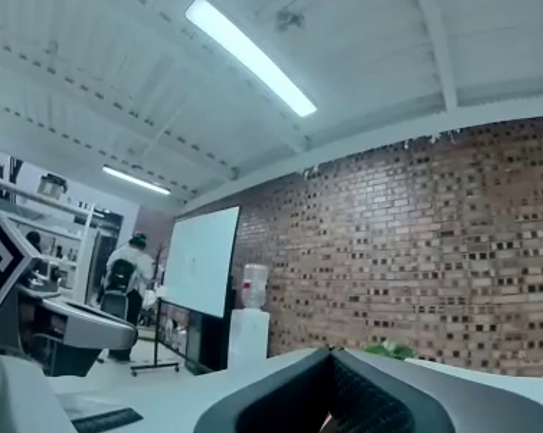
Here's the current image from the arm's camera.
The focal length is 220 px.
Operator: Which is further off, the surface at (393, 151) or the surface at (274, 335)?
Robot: the surface at (274, 335)
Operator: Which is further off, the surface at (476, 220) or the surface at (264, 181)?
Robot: the surface at (264, 181)
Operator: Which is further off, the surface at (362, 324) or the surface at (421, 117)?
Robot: the surface at (421, 117)
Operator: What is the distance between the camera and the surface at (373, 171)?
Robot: 1.98 meters
